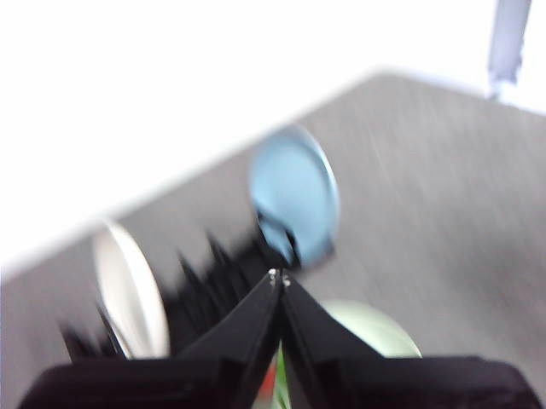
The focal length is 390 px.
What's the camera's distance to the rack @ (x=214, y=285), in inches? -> 24.4 in
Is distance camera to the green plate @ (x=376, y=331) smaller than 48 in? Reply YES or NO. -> YES
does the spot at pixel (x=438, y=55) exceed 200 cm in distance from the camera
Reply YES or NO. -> NO
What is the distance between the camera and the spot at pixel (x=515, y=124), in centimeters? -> 84.2 cm
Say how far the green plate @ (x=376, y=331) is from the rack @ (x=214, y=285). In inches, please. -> 10.1 in
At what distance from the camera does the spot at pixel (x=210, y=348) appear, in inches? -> 3.2 in
